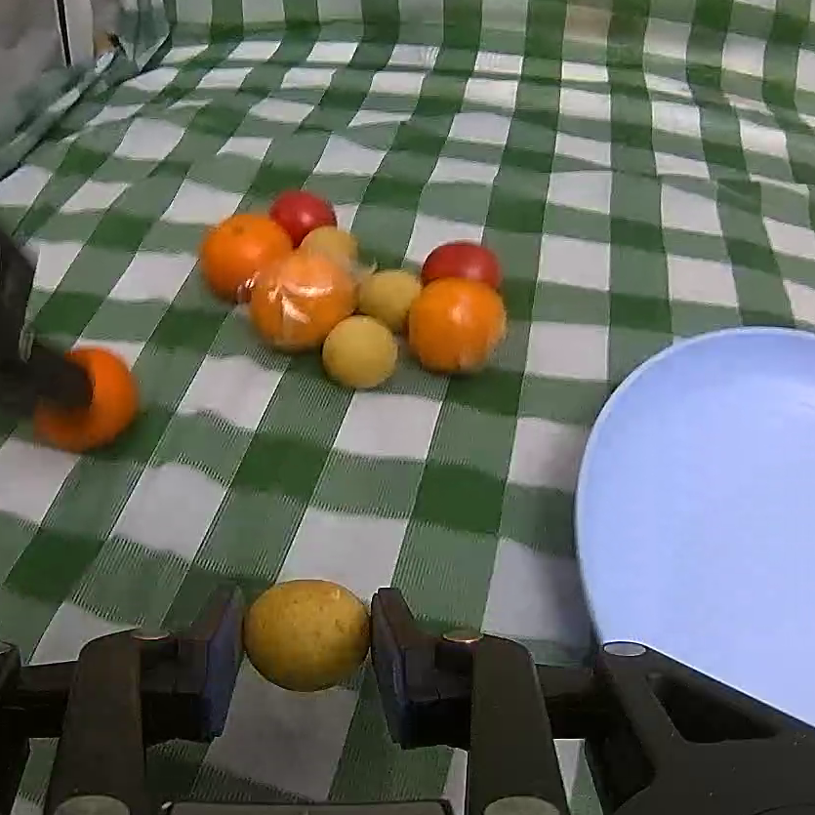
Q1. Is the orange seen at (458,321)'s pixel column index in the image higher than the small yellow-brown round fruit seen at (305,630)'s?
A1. Yes

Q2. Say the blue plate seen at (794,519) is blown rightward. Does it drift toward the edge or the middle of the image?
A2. The edge

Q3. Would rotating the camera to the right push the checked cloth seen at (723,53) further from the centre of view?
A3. No

